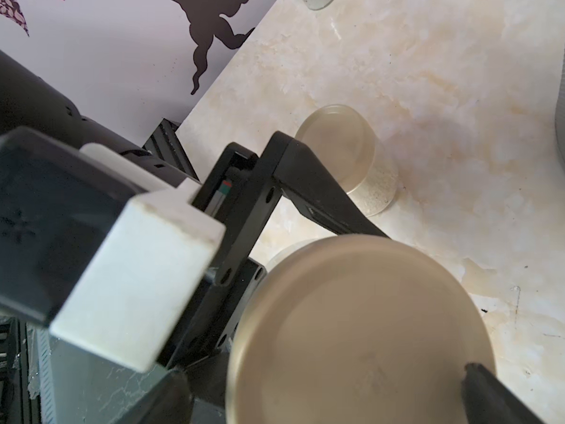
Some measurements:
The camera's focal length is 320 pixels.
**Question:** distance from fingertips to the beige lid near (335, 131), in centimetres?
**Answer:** 23.5 centimetres

